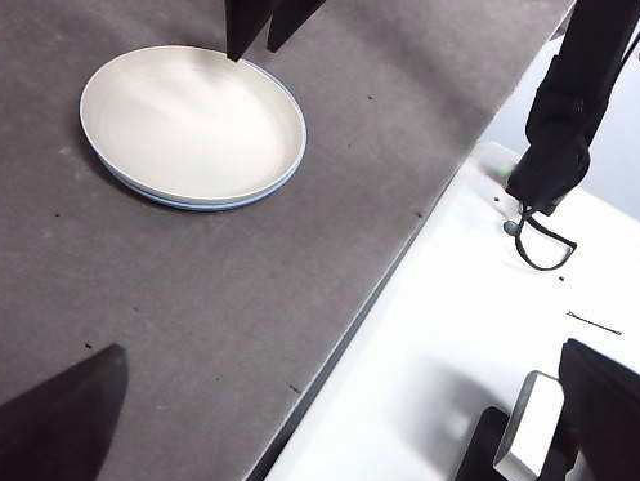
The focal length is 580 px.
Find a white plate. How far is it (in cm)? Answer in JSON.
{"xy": [197, 129], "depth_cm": 57.4}
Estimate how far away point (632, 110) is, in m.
2.002
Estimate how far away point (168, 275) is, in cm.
48.7
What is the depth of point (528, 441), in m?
0.353
